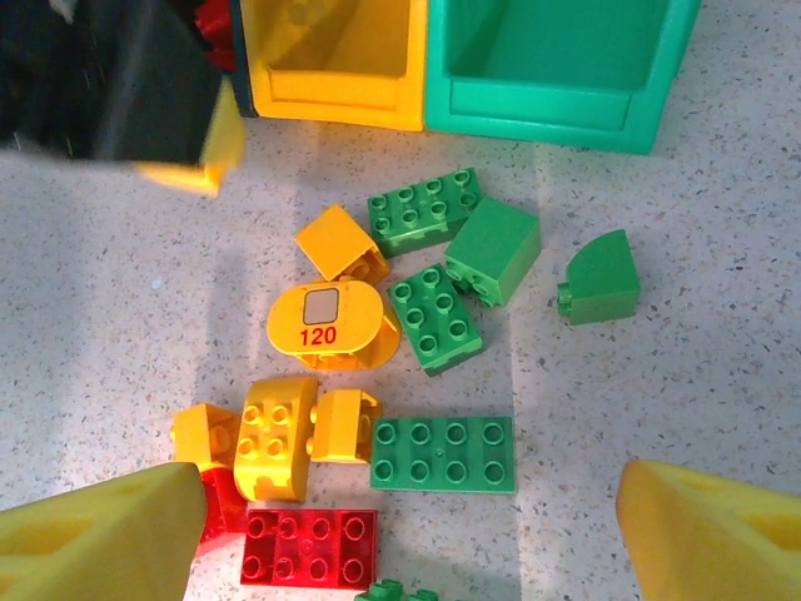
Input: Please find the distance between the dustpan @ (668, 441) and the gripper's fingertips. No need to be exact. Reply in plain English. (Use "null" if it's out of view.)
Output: null
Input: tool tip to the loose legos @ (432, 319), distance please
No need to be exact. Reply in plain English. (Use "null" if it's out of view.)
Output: The straight-line distance between the gripper tips and the loose legos @ (432, 319) is 152 mm.
